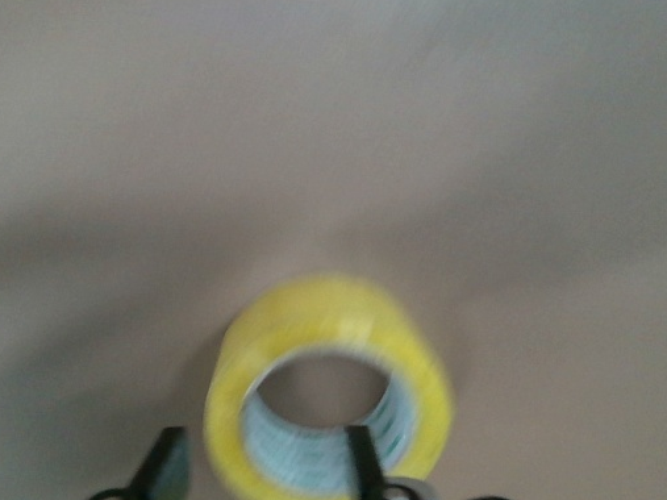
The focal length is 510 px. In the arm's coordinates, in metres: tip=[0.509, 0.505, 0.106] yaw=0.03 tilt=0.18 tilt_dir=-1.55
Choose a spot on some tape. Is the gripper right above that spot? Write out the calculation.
Tape: at (325, 328)
Where the gripper would land: (273, 379)
Gap right in the image ≈ 0.022 m
Gap up in the image ≈ 0.021 m
Image right, in the arm's axes = (cos(yaw), sin(yaw)) = (cos(0.03), sin(0.03)) = (1.000, 0.030)
Image up, in the arm's axes = (-sin(yaw), cos(yaw)) = (-0.030, 1.000)
Move = gap right × image right + gap up × image up = 0.022 × (1.000, 0.030) + 0.021 × (-0.030, 1.000) = (0.021, 0.022) m
Target = tip + move = (0.509, 0.505) + (0.021, 0.022) = (0.530, 0.527) m
Distance to move = √(0.021² + 0.022²) = 0.030 m
Lined up (within 0.02 m)? 0.030 ≥ 0.02, so no
